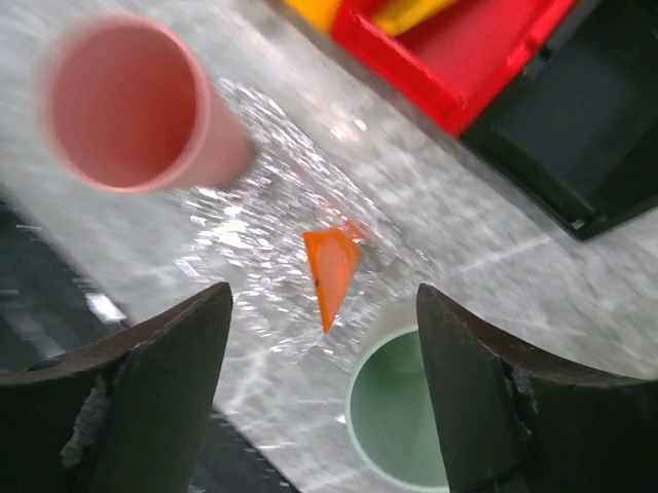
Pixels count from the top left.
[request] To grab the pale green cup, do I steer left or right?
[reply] right
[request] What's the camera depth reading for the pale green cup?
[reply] approximately 245 millimetres
